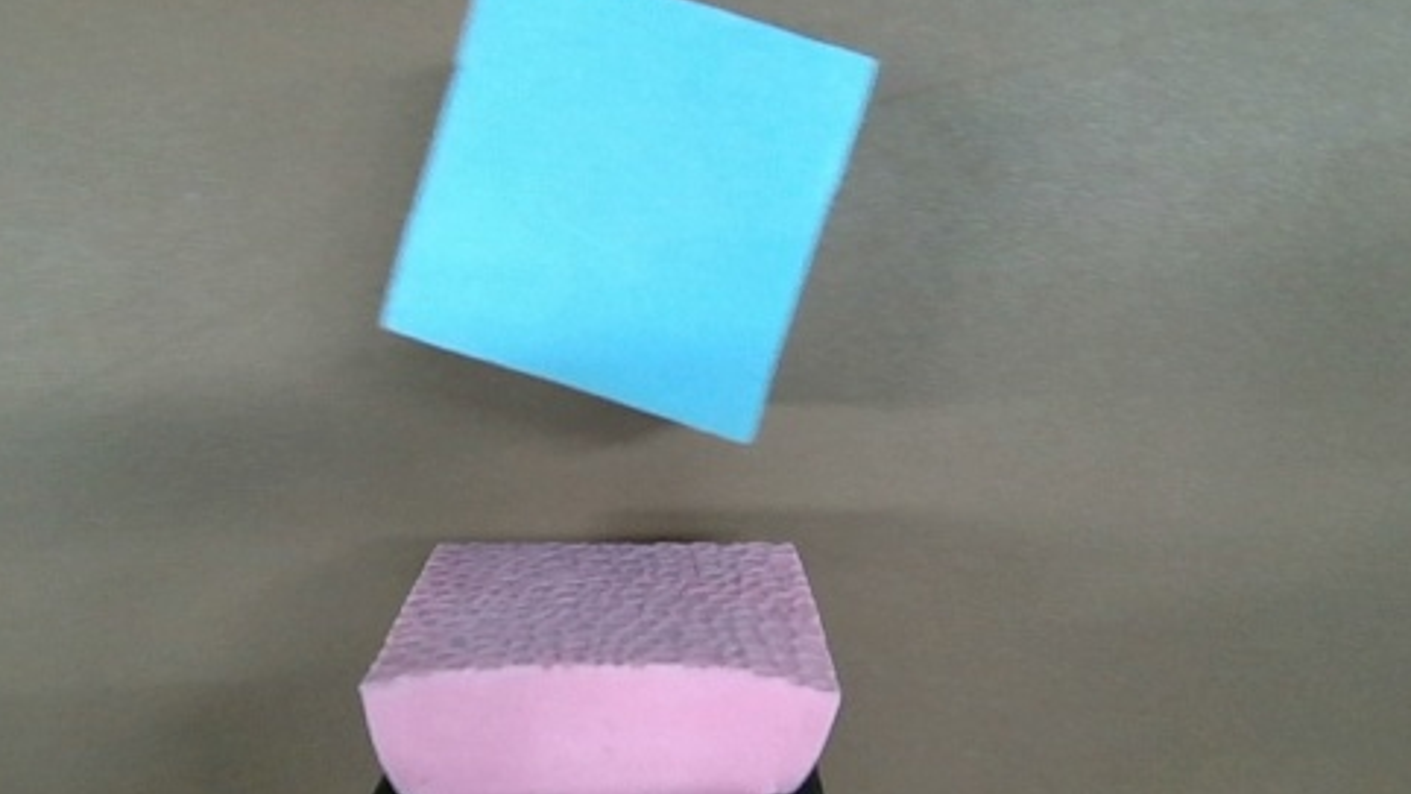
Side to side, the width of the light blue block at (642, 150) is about 5.8 centimeters.
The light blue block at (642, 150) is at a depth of 16.6 centimeters.
